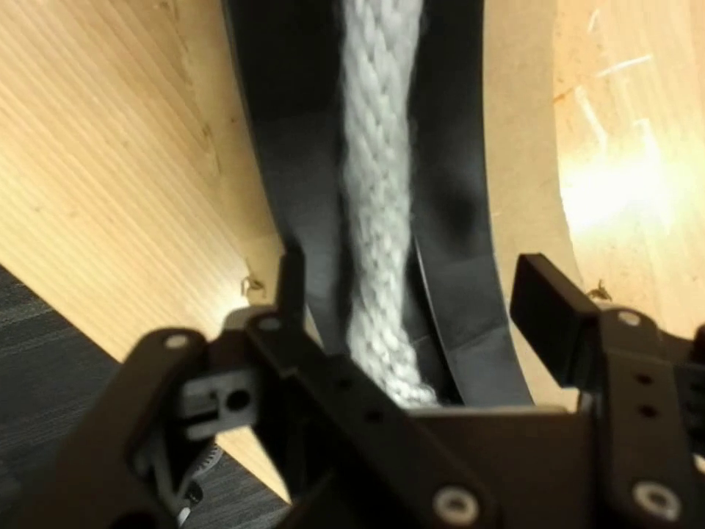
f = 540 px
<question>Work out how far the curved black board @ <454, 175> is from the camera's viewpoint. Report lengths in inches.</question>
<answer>6.1</answer>
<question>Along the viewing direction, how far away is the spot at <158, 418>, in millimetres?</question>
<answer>89</answer>
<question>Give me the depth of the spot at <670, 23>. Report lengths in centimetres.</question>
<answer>24.4</answer>
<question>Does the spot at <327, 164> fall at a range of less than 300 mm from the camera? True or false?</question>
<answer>true</answer>
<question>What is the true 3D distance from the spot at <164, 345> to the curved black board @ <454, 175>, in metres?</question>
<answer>0.091</answer>
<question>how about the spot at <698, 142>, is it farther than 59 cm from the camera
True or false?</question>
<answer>false</answer>
